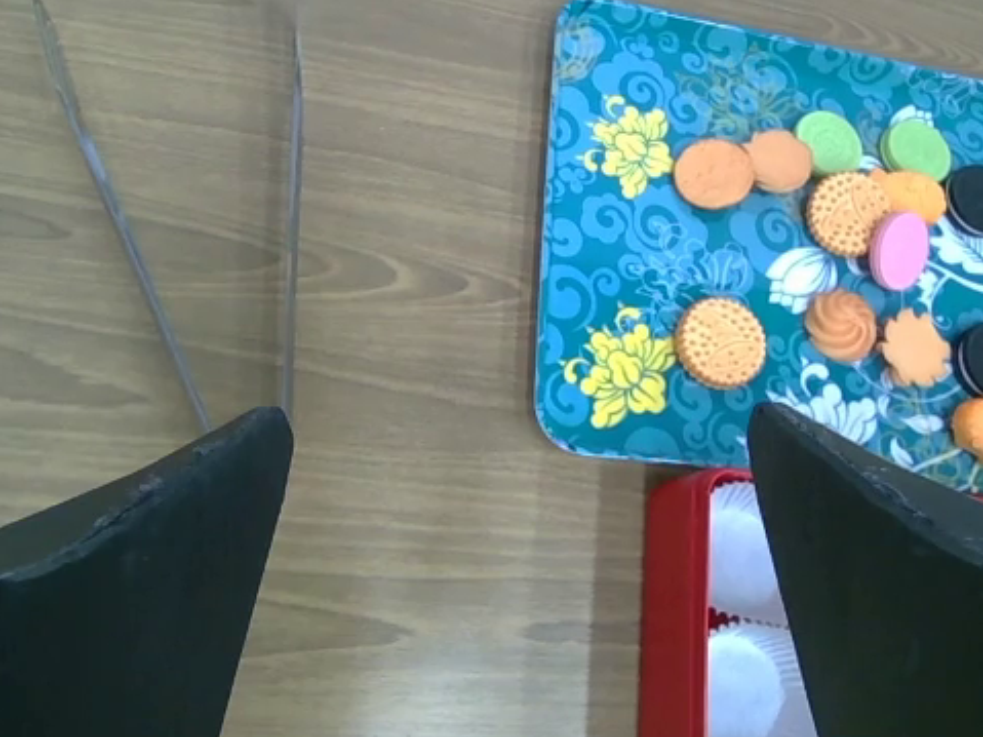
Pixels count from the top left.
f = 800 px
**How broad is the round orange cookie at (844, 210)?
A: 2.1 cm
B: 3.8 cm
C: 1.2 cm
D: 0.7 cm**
B

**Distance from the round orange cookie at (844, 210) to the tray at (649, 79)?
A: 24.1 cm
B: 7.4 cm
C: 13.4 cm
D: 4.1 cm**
C

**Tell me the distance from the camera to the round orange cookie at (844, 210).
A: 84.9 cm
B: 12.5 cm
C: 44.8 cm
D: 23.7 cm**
C

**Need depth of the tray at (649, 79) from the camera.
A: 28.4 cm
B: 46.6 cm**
B

